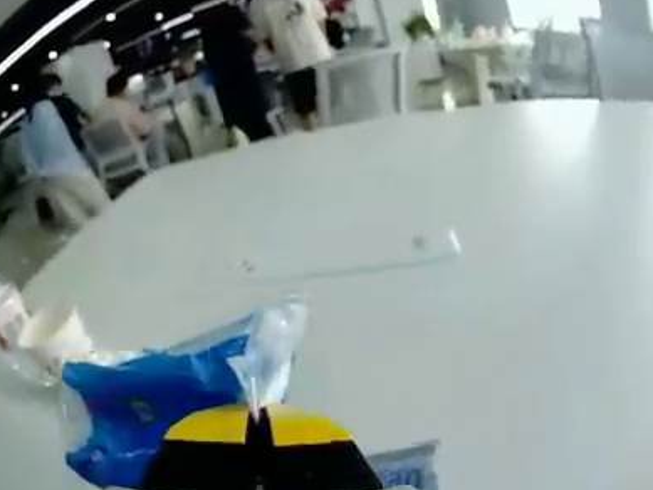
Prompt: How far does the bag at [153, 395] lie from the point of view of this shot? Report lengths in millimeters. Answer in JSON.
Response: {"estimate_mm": 122}

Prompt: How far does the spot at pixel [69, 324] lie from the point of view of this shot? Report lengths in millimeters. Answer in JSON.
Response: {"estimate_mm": 247}

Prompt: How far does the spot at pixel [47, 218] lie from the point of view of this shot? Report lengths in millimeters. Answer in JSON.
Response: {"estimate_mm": 3735}

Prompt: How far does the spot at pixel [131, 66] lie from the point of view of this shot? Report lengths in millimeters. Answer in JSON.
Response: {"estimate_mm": 2630}

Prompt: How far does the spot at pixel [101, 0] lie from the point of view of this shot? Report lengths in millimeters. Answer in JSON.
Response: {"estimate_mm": 3304}

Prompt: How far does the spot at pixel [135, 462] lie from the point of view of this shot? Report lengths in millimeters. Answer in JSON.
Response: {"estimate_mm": 119}

